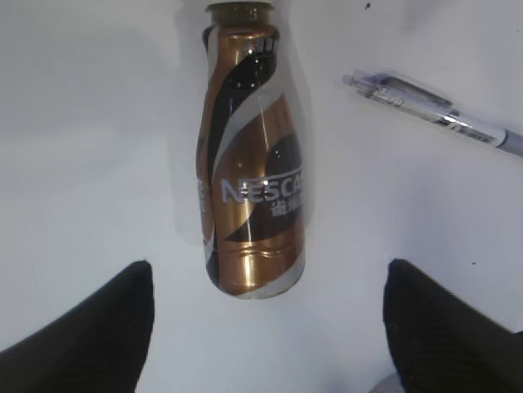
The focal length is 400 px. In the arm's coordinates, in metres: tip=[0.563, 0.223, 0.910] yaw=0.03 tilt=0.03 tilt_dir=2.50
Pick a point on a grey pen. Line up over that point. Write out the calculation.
Grey pen: at (393, 92)
Going straight down, the gripper lands at: (272, 193)
Error right in the picture ≈ 0.066 m
Error up in the picture ≈ 0.042 m
Picture right, in the arm's axes = (cos(yaw), sin(yaw)) = (cos(0.03), sin(0.03)) = (1.000, 0.030)
Picture up, in the arm's axes = (-sin(yaw), cos(yaw)) = (-0.030, 1.000)
Move = error right * picture right + error up * picture up = 0.066 * (1.000, 0.030) + 0.042 * (-0.030, 1.000) = (0.065, 0.044) m
Goal = tip + move = (0.563, 0.223) + (0.065, 0.044) = (0.628, 0.267) m
Length of the move = sqrt(0.065^2 + 0.044^2) = 0.078 m
Lined up to begin with (within 0.02 m)? 0.078 >= 0.02, so no
